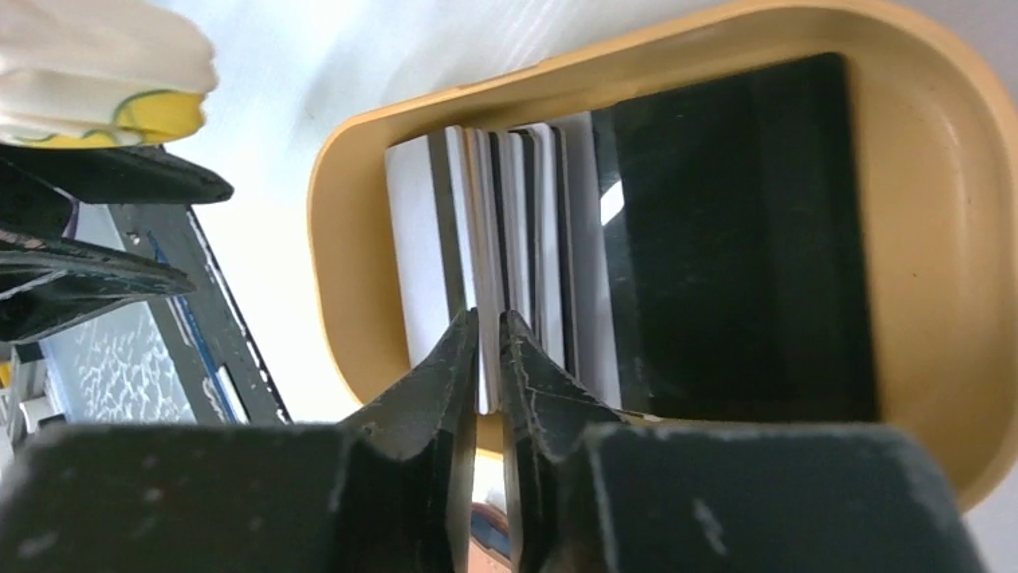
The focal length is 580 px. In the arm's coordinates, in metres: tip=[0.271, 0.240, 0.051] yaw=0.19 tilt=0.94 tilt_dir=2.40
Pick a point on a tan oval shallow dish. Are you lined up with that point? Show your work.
Tan oval shallow dish: at (948, 192)
Where the gripper would land if lowered vertically: (546, 299)
Error right in the picture: about 0.089 m
Error up in the picture: about 0.035 m
Picture right, in the arm's axes = (cos(yaw), sin(yaw)) = (cos(0.19), sin(0.19)) = (0.982, 0.189)
Picture up, in the arm's axes = (-sin(yaw), cos(yaw)) = (-0.189, 0.982)
Move = error right * picture right + error up * picture up = 0.089 * (0.982, 0.189) + 0.035 * (-0.189, 0.982) = (0.081, 0.051) m
Target = tip + move = (0.271, 0.240) + (0.081, 0.051) = (0.352, 0.291) m
Length of the move = sqrt(0.081^2 + 0.051^2) = 0.096 m
Lined up (within 0.02 m)? 0.096 >= 0.02, so no
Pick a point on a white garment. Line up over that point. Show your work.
White garment: at (71, 69)
Where the gripper would land if lowered vertically: (546, 299)
Error right in the picture: about 0.000 m
Error up in the picture: about 0.054 m
Picture right, in the arm's axes = (cos(yaw), sin(yaw)) = (cos(0.19), sin(0.19)) = (0.982, 0.189)
Picture up, in the arm's axes = (-sin(yaw), cos(yaw)) = (-0.189, 0.982)
Move = error right * picture right + error up * picture up = 0.000 * (0.982, 0.189) + 0.054 * (-0.189, 0.982) = (-0.010, 0.053) m
Target = tip + move = (0.271, 0.240) + (-0.010, 0.053) = (0.261, 0.293) m
Length of the move = sqrt((-0.010)^2 + 0.053^2) = 0.054 m
Lined up to begin with (within 0.02 m)? 0.054 >= 0.02, so no
